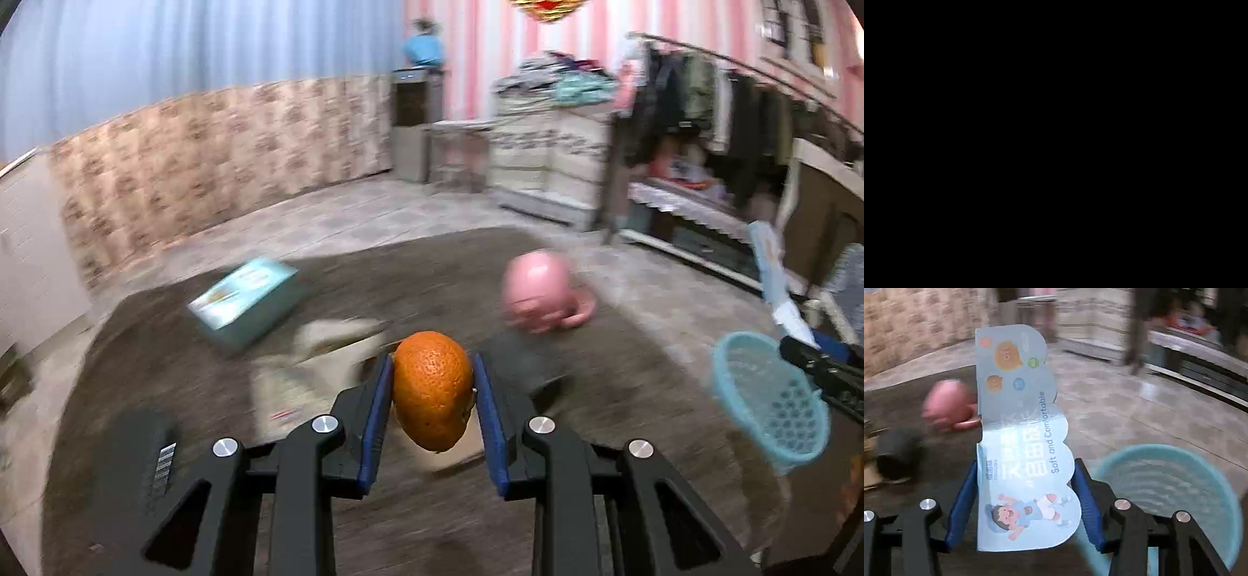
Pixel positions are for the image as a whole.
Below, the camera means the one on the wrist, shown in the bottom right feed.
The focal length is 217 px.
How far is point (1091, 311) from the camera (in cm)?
180.1
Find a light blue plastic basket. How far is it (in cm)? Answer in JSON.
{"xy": [1174, 491], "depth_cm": 30.9}
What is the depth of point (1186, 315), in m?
1.51
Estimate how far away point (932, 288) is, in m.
2.21
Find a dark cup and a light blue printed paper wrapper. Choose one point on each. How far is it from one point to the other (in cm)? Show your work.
Dark cup: at (894, 457), depth: about 25.0 cm
Light blue printed paper wrapper: at (1023, 442), depth: about 12.8 cm
Gap in the image plane: about 18.2 cm
Depth gap = 25.0 - 12.8 = 12.2 cm
Straight-line distance = sqrt(gap in the image plane^2 + depth gap^2) = sqrt(18.2^2 + 12.2^2) = 21.9 cm
